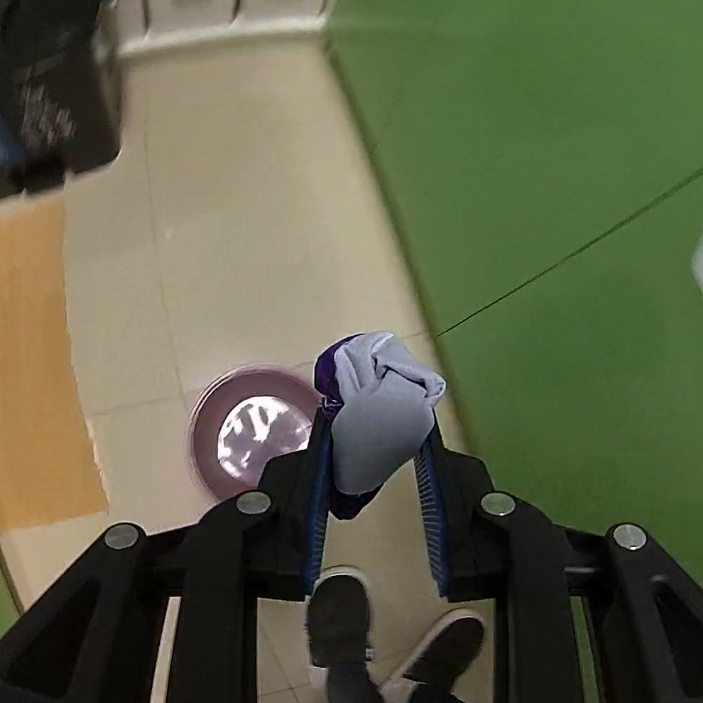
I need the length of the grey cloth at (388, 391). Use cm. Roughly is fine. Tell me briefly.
around 4 cm
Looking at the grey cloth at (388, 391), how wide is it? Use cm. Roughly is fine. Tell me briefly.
Looks like 2 cm.
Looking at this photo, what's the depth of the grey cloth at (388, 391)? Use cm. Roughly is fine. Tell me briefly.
About 10 cm from the camera.
